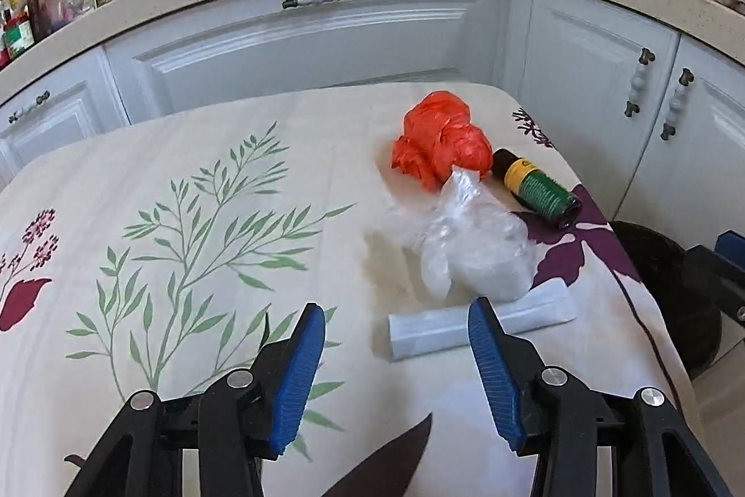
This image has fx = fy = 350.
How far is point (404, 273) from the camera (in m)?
0.178
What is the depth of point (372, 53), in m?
0.602
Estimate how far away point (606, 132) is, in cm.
52.0
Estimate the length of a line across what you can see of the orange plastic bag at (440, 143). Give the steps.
Physical size ≈ 5.7 cm
Edge pixels: (398, 169), (473, 125)
Size in the image = √((473 − 398)² + (169 − 125)²) = 87 px
